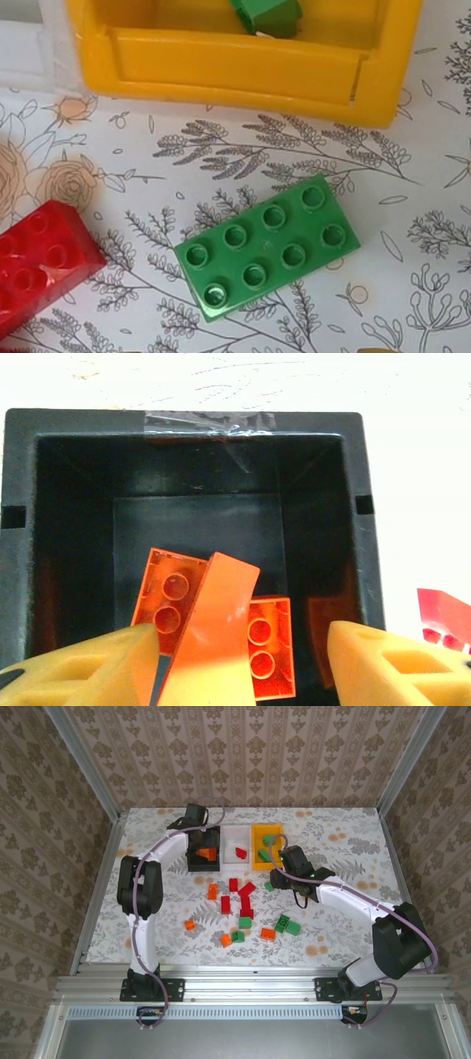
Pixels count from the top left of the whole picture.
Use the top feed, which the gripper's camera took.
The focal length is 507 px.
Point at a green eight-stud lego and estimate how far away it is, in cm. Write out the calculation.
Location: (268, 248)
Edges: (189, 286), (341, 209)
Apparent size = sqrt((341 - 189)^2 + (286 - 209)^2) = 170 px
Physical size: about 6.3 cm
Depth = focal length * physical size / apparent size = 507 * 6.3 / 170 = 18.8 cm
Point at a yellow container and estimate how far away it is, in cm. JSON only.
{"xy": [243, 78], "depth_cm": 18.4}
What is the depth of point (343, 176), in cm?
20.9
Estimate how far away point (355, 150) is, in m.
0.210
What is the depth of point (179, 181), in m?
0.219
